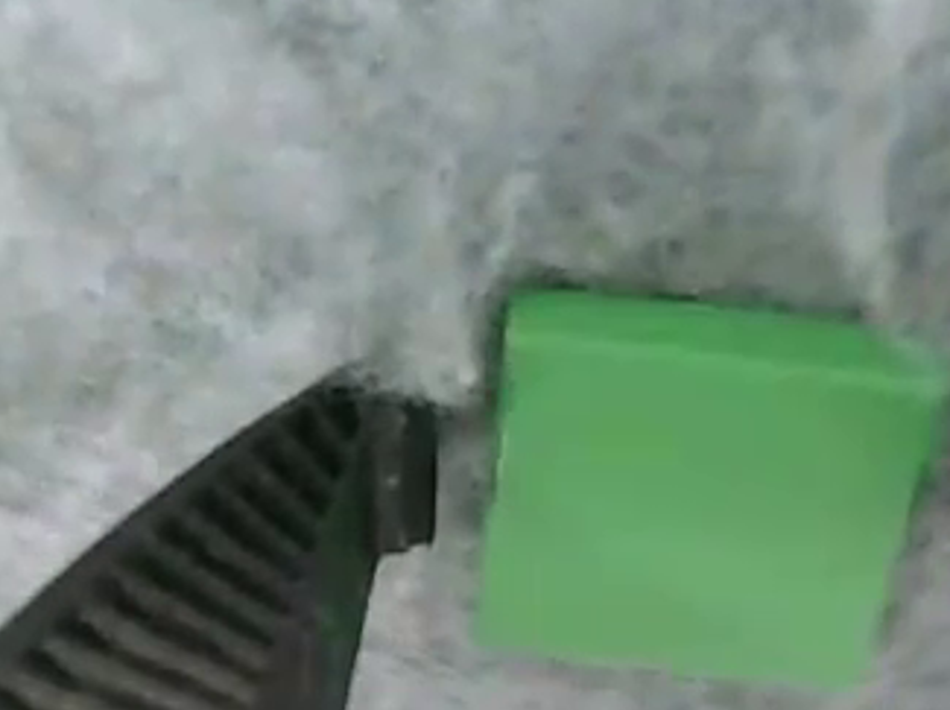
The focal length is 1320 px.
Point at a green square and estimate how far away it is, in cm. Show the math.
Pixel: (700, 486)
Endpoints: (492, 465), (911, 511)
Size in the image = sqrt((911 - 492)^2 + (511 - 465)^2) = 422 px
True size ≈ 3.5 cm
Depth = focal length * true size / size in the image = 1320 * 3.5 / 422 = 10.9 cm
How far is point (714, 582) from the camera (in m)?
0.115
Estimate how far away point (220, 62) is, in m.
0.103
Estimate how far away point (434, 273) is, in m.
0.111
